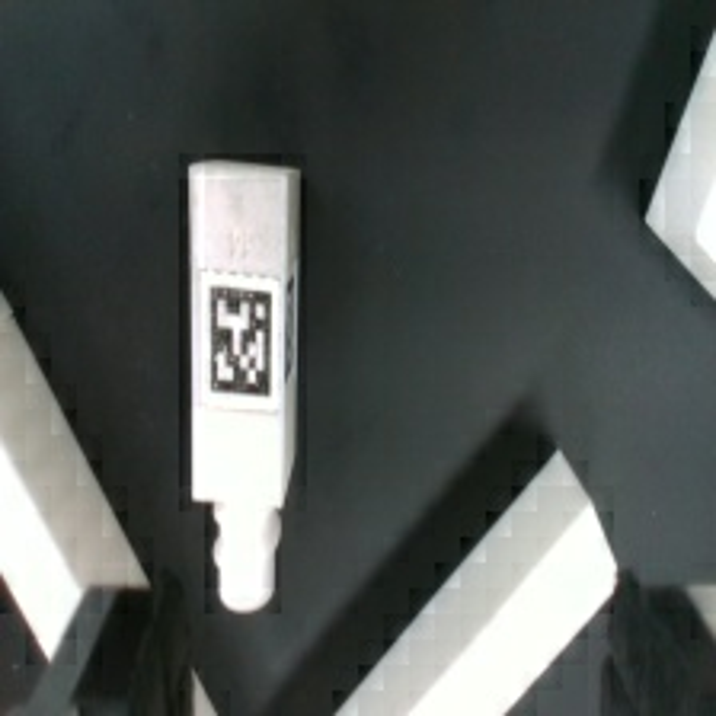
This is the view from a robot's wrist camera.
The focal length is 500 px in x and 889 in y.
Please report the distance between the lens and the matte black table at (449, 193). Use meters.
Depth: 0.187 m.

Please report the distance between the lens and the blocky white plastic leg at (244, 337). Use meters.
Depth: 0.165 m.

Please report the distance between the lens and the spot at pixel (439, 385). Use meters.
Depth: 0.196 m.

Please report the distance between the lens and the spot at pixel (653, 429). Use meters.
Depth: 0.198 m.

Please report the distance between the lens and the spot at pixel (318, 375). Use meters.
Depth: 0.196 m.

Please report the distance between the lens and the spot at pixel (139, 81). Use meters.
Depth: 0.183 m.

